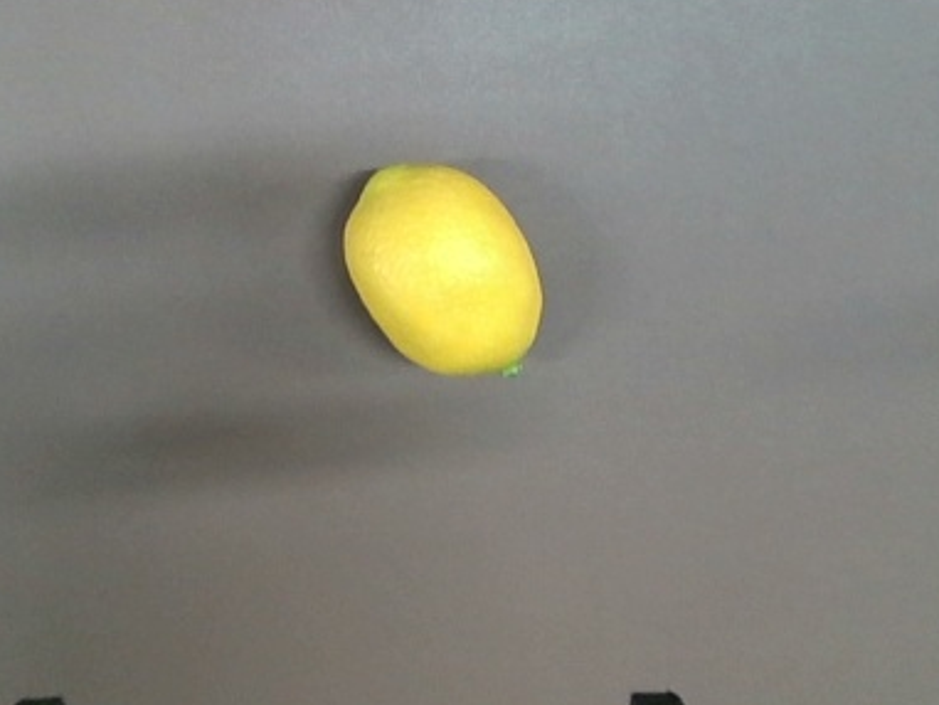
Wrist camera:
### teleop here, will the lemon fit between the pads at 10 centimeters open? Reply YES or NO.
YES

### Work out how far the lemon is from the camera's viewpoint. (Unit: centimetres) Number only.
33.3

